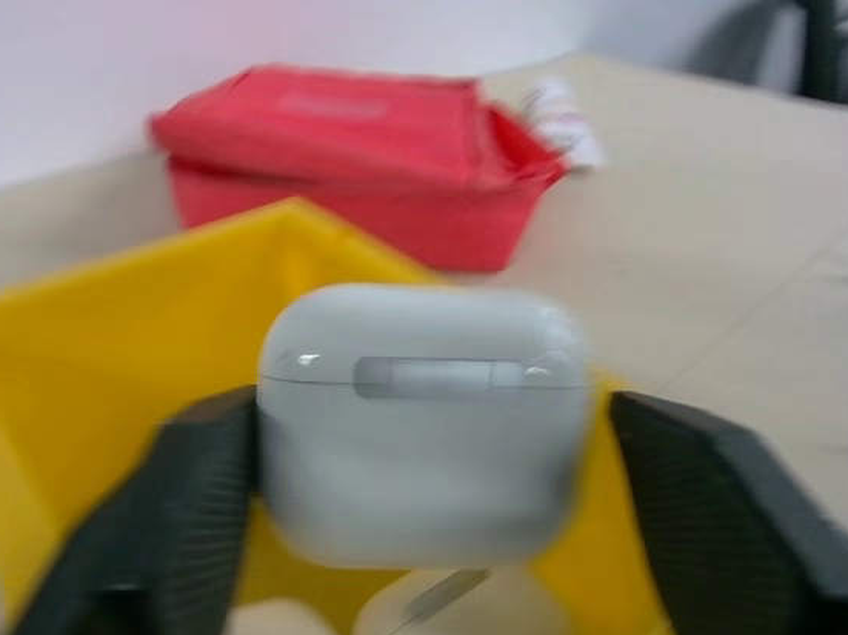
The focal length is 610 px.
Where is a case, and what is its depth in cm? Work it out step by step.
Pixel: (422, 422)
Endpoints: (260, 426), (588, 426)
Size in the image = 588 - 260 = 328 px
Real size: about 4.9 cm
Distance from the camera = focal length * real size / size in the image = 610 * 4.9 / 328 = 9.1 cm
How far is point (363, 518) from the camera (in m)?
0.091
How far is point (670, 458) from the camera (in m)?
0.081
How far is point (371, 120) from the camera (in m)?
0.381
